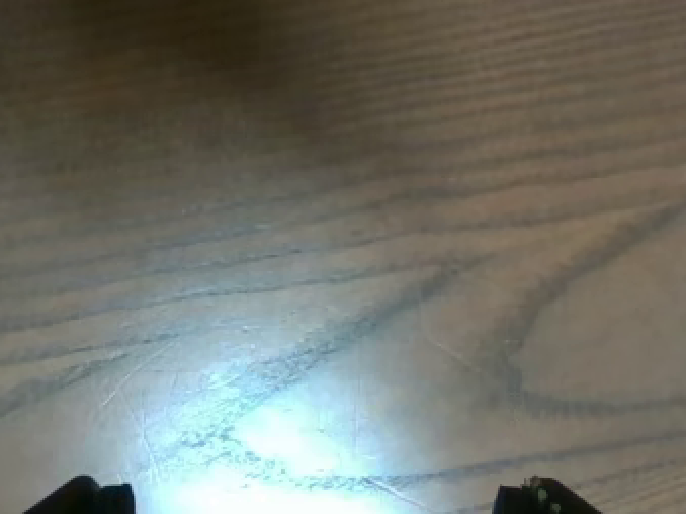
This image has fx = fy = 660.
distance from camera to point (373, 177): 20 centimeters
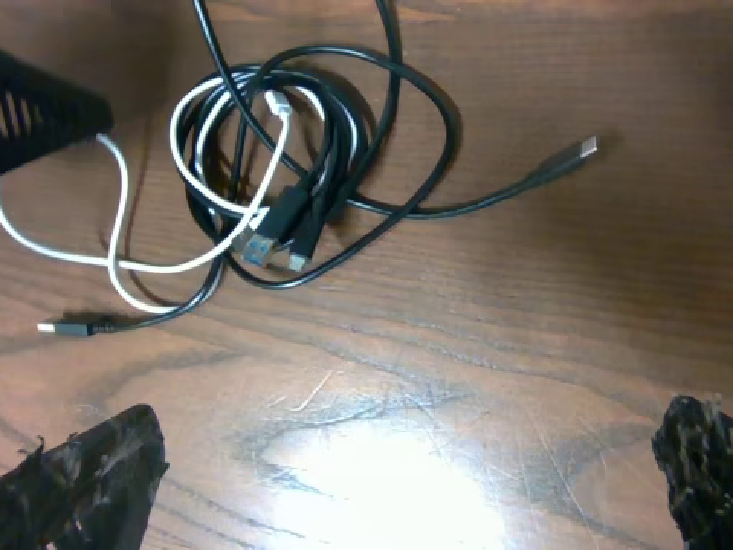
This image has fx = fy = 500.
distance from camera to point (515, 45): 23 centimeters
